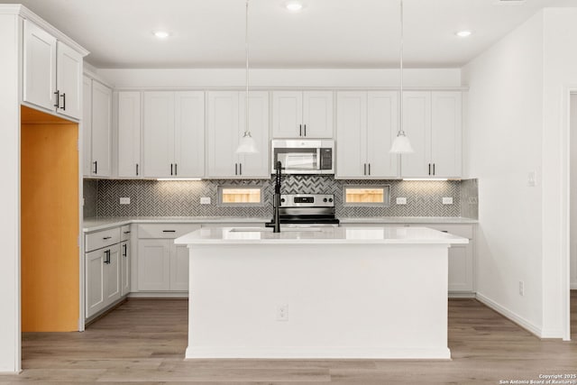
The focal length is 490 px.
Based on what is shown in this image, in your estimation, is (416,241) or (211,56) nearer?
(416,241)

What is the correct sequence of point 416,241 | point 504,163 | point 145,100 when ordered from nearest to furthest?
point 416,241, point 504,163, point 145,100

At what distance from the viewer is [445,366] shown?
3.33 metres

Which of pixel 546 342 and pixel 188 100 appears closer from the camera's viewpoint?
pixel 546 342

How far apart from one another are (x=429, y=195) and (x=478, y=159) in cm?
86

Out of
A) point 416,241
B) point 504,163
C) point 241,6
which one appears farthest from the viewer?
point 504,163

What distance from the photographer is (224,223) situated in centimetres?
557

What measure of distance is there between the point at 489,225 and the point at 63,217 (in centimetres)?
412

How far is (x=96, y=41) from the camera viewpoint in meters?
4.88

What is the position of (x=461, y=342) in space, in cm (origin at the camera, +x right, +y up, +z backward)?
(136, -118, -388)

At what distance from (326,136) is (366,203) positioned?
3.28ft

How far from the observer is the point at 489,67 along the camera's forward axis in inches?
202

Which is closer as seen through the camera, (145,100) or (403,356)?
(403,356)

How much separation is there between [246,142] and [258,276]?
972mm

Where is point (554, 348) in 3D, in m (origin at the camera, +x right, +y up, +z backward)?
(2.01, -1.18, -3.72)

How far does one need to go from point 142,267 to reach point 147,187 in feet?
3.41

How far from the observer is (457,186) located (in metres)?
6.06

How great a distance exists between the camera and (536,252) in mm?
4090

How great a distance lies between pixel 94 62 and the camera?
574 centimetres

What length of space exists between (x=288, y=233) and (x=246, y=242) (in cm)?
49

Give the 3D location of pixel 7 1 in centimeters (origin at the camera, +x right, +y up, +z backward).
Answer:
(-222, 151, -388)

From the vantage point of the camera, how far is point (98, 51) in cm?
527

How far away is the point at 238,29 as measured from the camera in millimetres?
4520
